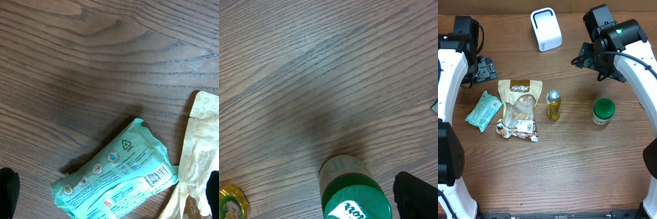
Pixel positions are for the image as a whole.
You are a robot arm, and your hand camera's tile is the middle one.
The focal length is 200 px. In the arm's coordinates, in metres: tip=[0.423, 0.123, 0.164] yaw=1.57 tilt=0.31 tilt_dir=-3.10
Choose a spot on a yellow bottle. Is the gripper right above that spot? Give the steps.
Yellow bottle: pixel (225, 205)
Where the gripper would land: (302, 119)
Offset right in the image ≈ -0.092 m
Offset up in the image ≈ -0.098 m
Image right, in the arm's axes = (cos(yaw), sin(yaw)) = (cos(1.57), sin(1.57)) = (0.001, 1.000)
Image up, in the arm's axes = (-sin(yaw), cos(yaw)) = (-1.000, 0.001)
Move = offset right · image right + offset up · image up = -0.092 · (0.001, 1.000) + (-0.098) · (-1.000, 0.001) = (0.098, -0.092) m
Target = tip + move = (0.423, 0.123) + (0.098, -0.092) = (0.521, 0.031) m
Distance to move = √(0.098² + (-0.092)²) = 0.134 m
Lined up (within 0.02 m)? 0.134 ≥ 0.02, so no
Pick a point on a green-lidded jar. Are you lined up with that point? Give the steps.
Green-lidded jar: pixel (353, 194)
Where the gripper would land: (302, 119)
Offset right in the image ≈ 0.048 m
Offset up in the image ≈ -0.053 m
Image right, in the arm's axes = (cos(yaw), sin(yaw)) = (cos(1.57), sin(1.57)) = (0.001, 1.000)
Image up, in the arm's axes = (-sin(yaw), cos(yaw)) = (-1.000, 0.001)
Move = offset right · image right + offset up · image up = 0.048 · (0.001, 1.000) + (-0.053) · (-1.000, 0.001) = (0.053, 0.048) m
Target = tip + move = (0.423, 0.123) + (0.053, 0.048) = (0.476, 0.171) m
Distance to move = √(0.053² + 0.048²) = 0.072 m
Lined up (within 0.02 m)? 0.072 ≥ 0.02, so no
